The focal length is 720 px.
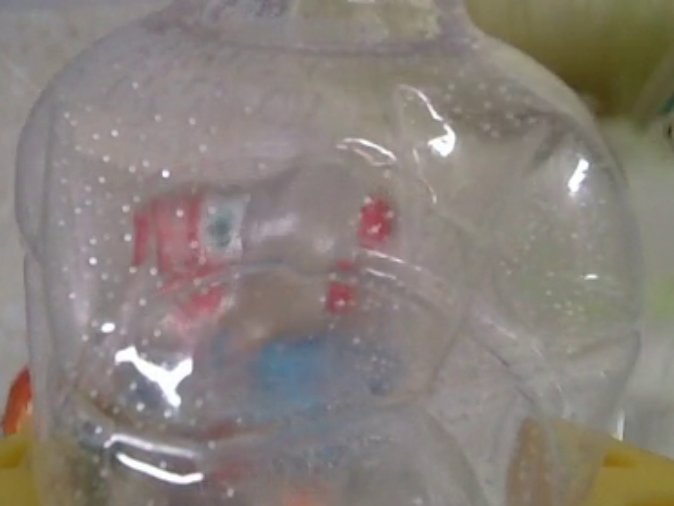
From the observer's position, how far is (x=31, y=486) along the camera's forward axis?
7.5cm

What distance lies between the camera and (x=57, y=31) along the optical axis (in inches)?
31.47

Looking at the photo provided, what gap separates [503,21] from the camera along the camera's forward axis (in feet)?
1.42

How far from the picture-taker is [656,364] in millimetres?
346

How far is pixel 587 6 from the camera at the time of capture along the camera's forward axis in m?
0.44

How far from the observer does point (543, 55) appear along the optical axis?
471 mm

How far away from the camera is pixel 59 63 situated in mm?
770

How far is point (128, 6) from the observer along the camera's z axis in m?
0.78

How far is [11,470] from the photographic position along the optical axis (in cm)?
7.9
